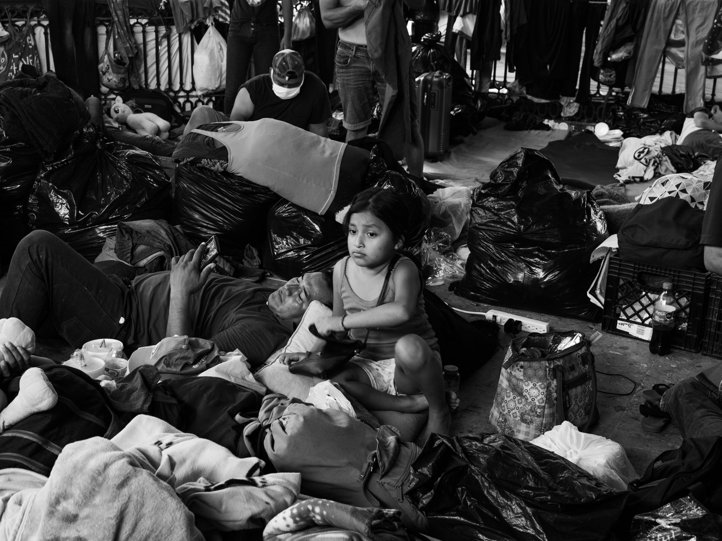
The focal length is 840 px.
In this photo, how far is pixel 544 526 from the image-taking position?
2.11 meters

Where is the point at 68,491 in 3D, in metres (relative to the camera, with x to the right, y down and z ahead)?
(-0.67, 0.51, 1.88)

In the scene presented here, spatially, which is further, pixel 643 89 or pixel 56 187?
pixel 643 89

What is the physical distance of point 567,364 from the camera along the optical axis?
323 centimetres

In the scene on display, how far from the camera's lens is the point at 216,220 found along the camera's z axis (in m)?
4.64

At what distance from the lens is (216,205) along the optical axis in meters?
4.64

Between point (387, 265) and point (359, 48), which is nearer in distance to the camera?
point (387, 265)

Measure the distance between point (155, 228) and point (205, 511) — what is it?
8.67ft

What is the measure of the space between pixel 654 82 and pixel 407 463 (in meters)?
8.69

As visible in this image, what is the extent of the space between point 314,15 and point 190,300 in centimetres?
684

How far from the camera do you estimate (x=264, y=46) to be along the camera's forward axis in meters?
7.83

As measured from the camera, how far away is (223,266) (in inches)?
166

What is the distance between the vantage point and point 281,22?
8.82 meters

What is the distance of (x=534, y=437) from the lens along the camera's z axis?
3198mm

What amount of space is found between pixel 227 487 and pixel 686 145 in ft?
20.1

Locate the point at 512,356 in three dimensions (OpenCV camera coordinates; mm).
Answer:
(593, 337, 3310)

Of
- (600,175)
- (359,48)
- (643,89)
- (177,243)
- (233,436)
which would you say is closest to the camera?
(233,436)

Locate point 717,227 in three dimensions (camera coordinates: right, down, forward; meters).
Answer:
(1.08, -0.13, 2.60)

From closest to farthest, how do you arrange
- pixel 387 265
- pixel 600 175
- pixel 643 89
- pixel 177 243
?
pixel 387 265 < pixel 177 243 < pixel 600 175 < pixel 643 89

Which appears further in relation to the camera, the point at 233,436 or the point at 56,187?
the point at 56,187

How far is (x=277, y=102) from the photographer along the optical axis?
5740 mm

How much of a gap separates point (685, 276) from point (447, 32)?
22.9 ft

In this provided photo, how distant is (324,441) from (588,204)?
2.52m
